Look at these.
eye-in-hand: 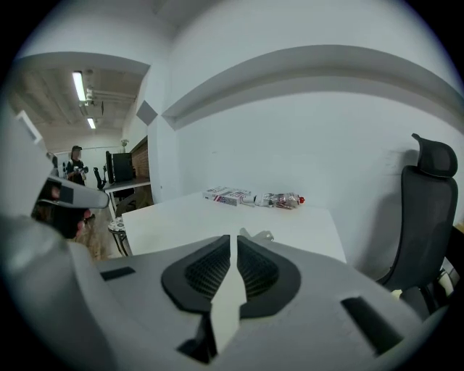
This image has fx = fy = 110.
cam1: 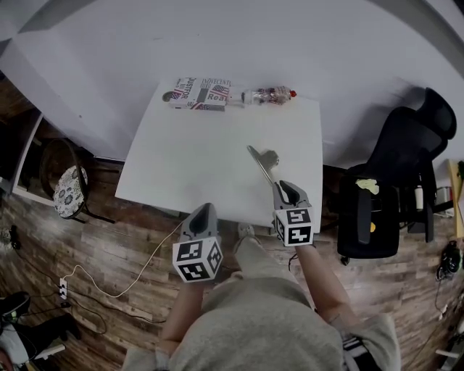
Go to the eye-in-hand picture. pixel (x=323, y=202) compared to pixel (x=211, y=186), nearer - Pixel (x=323, y=202).
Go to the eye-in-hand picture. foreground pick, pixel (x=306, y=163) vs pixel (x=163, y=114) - Pixel (x=306, y=163).
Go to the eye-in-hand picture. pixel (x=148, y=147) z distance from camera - 110.0 centimeters.
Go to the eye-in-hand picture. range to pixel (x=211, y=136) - 76.5 centimeters.
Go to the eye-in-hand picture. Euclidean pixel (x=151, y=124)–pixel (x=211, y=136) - 88.7 centimeters.
